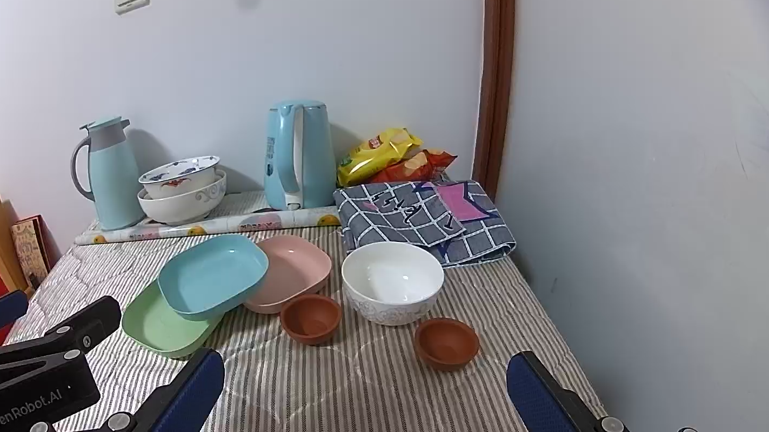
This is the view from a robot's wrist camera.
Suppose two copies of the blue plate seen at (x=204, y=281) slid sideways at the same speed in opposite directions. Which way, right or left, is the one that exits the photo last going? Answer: right
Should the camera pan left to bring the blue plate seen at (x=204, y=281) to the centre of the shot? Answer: yes
